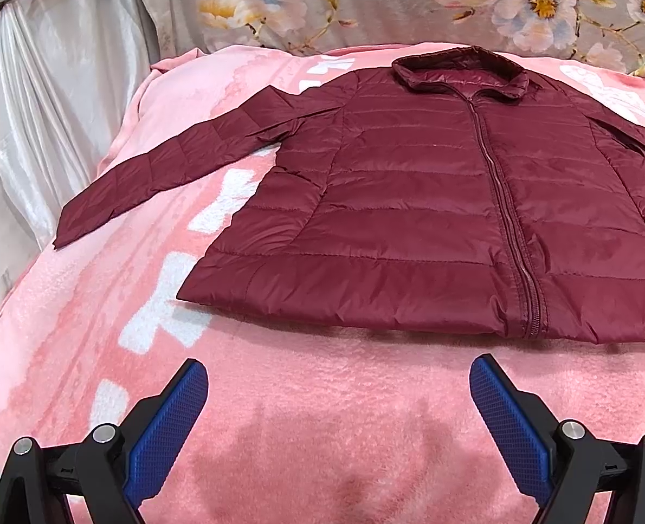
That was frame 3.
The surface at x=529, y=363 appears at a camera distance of 19 centimetres.
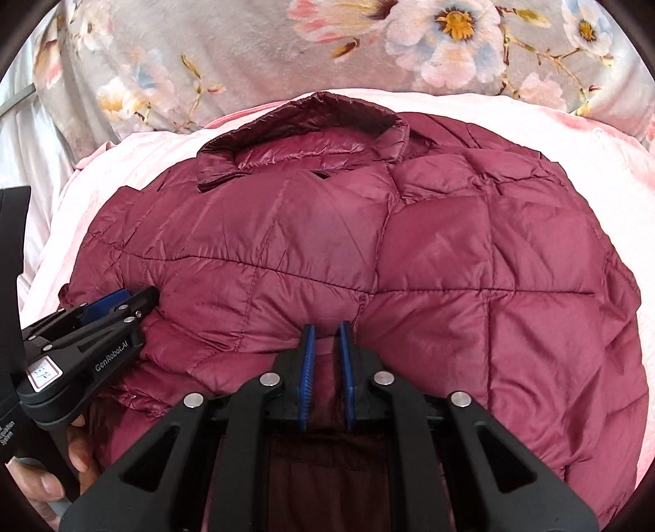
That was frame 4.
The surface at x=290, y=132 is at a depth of 27 centimetres.
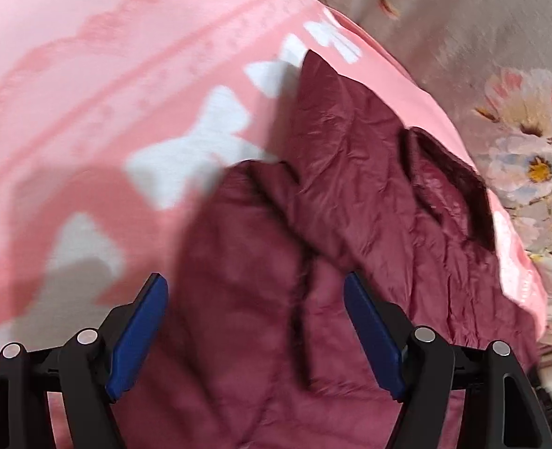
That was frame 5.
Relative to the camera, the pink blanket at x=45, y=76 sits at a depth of 14 centimetres.
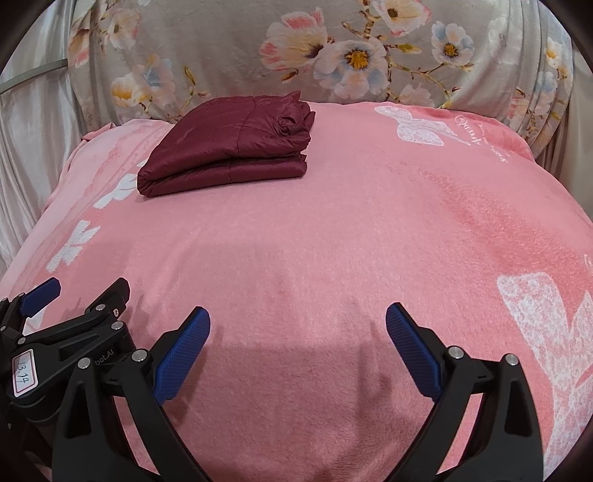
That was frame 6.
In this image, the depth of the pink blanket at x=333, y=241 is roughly 19 centimetres.
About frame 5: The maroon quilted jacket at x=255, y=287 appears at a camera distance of 17 centimetres.
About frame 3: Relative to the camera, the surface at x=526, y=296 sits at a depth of 18 centimetres.
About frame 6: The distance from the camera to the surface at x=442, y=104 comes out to 51 centimetres.
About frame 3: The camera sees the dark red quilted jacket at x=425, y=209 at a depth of 27 centimetres.
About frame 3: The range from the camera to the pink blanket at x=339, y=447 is 18 centimetres.
